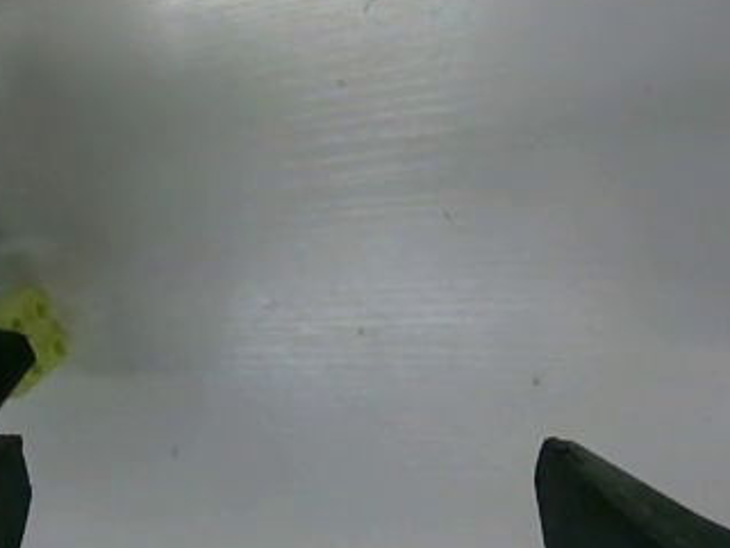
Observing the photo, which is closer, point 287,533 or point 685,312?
point 685,312

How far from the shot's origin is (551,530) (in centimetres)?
14.0

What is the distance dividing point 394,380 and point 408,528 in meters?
0.064

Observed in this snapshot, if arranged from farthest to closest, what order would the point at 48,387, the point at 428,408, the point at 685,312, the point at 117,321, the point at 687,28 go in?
the point at 48,387 > the point at 117,321 > the point at 428,408 > the point at 685,312 > the point at 687,28

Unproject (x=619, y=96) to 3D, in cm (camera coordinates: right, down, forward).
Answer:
(6.9, -4.8, 25.3)

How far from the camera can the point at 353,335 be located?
306 mm

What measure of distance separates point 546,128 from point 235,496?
0.616 ft

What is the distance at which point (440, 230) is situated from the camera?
0.927 ft

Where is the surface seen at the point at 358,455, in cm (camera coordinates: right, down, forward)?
(-0.3, 6.7, 32.5)

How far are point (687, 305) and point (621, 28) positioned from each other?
0.273 ft

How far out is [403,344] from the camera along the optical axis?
30.2cm

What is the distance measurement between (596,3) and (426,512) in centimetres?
18.3

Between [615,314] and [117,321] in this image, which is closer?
[615,314]

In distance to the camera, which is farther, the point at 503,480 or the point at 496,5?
the point at 503,480

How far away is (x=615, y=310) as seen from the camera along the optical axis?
0.277m

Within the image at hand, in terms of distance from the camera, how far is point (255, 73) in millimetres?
279

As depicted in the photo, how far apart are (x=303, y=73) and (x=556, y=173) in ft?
0.265

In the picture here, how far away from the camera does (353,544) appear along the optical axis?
1.125ft

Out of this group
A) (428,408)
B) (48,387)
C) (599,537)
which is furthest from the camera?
(48,387)

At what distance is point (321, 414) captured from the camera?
0.322 metres

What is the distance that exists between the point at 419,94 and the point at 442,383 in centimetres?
9.7

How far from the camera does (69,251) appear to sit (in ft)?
1.061

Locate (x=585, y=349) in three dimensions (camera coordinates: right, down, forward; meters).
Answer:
(0.069, 0.024, 0.285)
